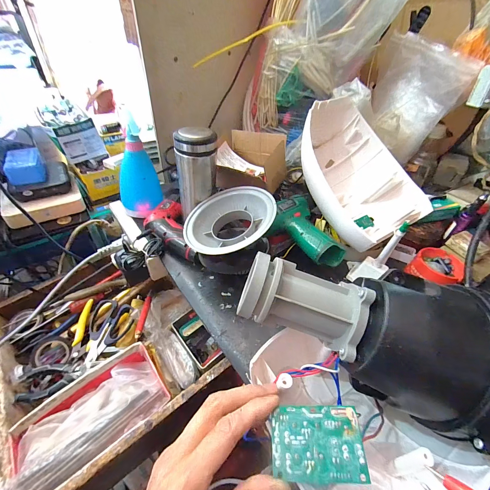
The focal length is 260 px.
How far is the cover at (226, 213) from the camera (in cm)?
44.0
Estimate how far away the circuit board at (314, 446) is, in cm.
20.7
